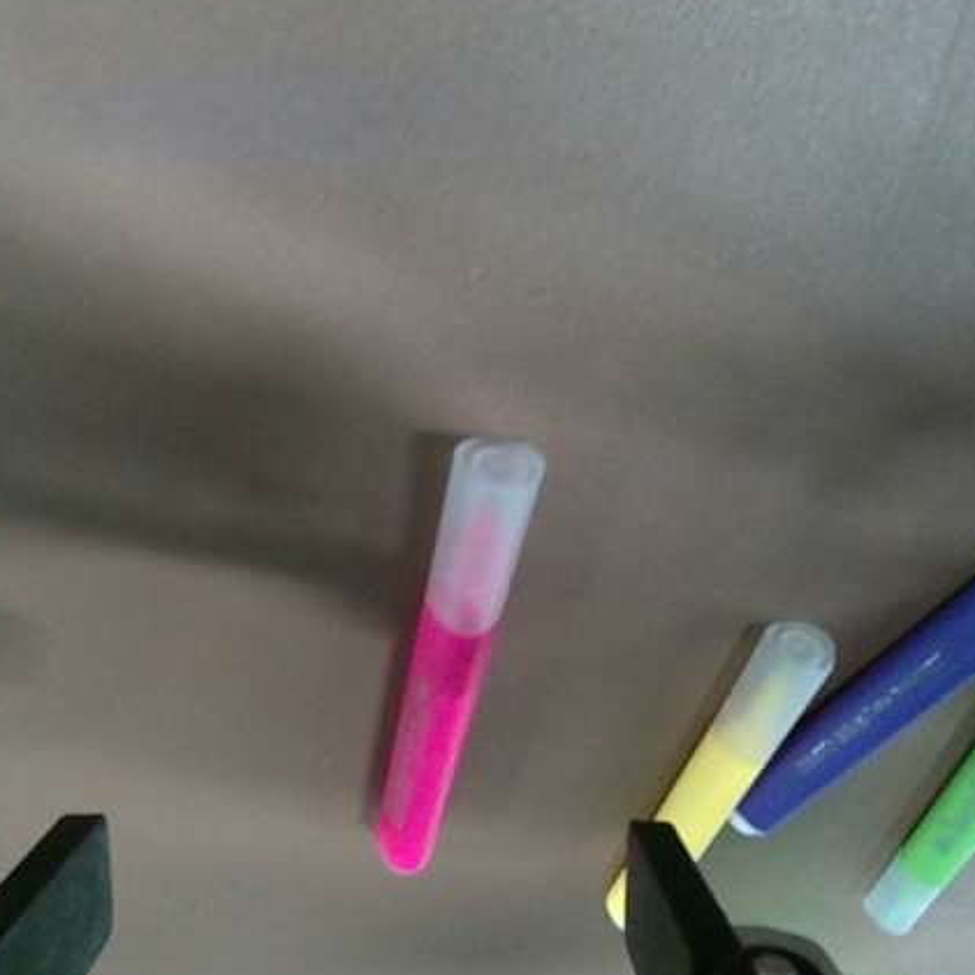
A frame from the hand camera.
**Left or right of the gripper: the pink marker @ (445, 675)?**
With the gripper as reference, the pink marker @ (445, 675) sits to the right.

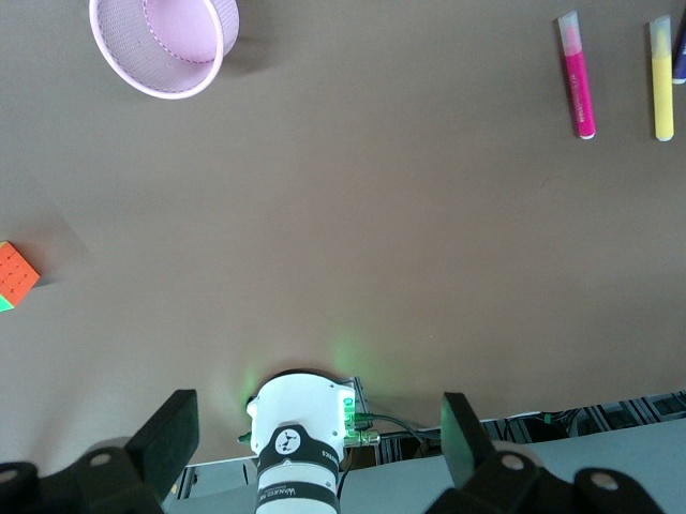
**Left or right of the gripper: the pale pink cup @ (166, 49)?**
With the gripper as reference, the pale pink cup @ (166, 49) sits to the left.

